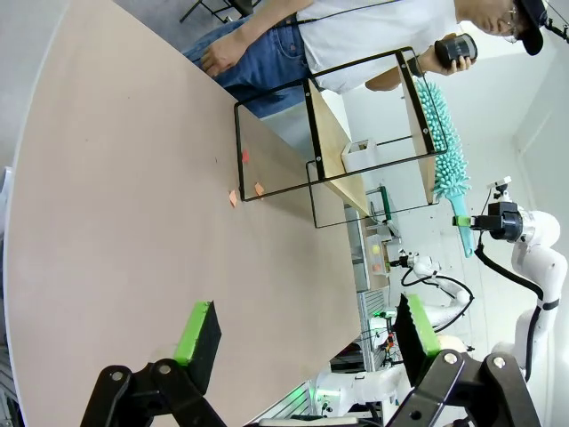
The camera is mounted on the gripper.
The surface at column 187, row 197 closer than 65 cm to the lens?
Yep

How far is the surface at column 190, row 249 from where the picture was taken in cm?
Estimated at 42.5 cm.

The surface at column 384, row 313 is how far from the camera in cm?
Around 237.9 cm.

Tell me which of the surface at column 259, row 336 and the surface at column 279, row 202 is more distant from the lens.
The surface at column 279, row 202 is the more distant one.

